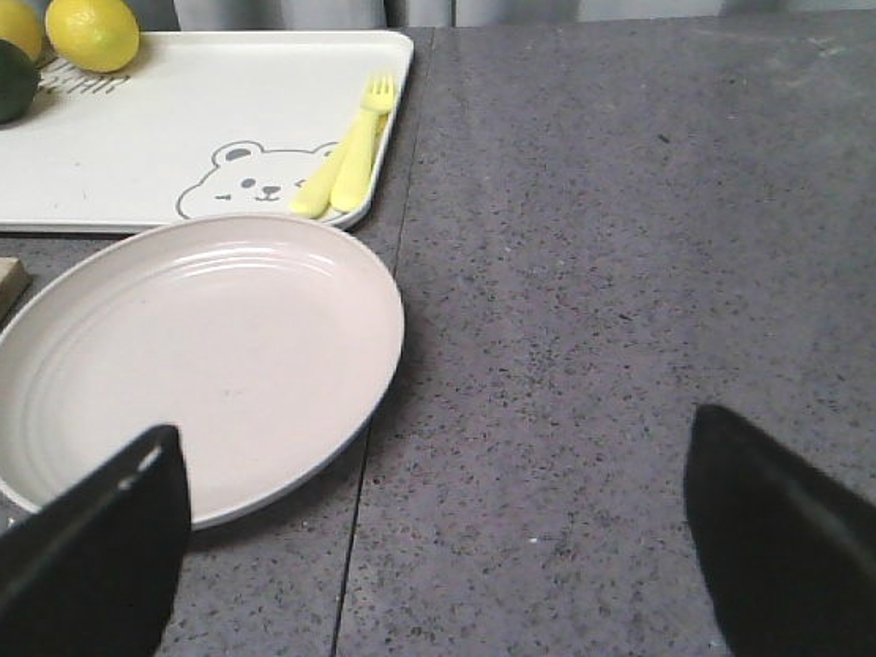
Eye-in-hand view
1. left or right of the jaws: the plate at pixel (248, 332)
Left
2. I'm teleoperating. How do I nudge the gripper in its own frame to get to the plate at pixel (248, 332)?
Left: 4.0 inches / down: 4.3 inches / forward: 10.6 inches
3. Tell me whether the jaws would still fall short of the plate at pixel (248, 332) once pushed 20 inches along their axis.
No
